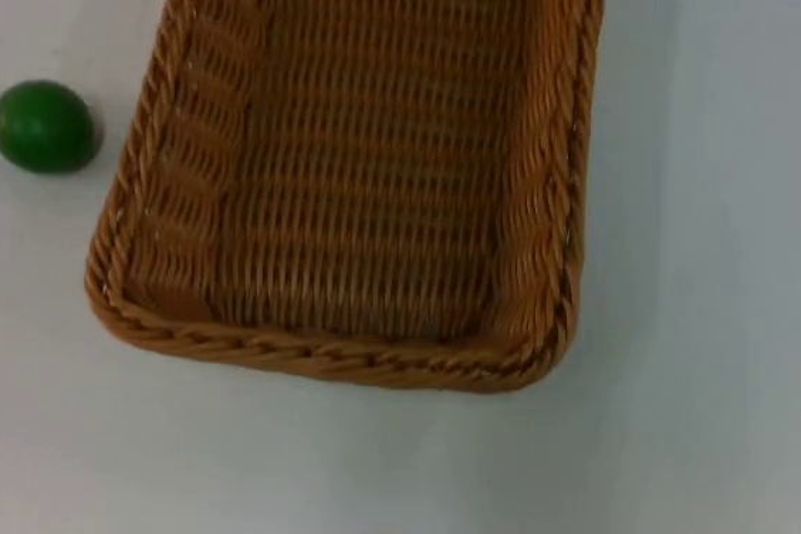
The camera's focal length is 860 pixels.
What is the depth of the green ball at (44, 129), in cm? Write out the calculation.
Actual span: about 4.1 cm
Edge pixels: (44, 81), (44, 172)
Span in pixels = 172 - 81 = 91 px
Depth = focal length * actual span / span in pixels = 860 * 4.1 / 91 = 38.7 cm
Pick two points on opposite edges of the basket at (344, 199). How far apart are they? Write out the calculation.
Actual span: about 19.5 cm
Edge pixels: (119, 162), (583, 200)
Span in pixels = sqrt((583 - 119)^2 + (200 - 162)^2) = 466 px
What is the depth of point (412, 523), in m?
0.383
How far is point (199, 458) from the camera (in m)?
0.391
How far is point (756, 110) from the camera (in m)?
0.443
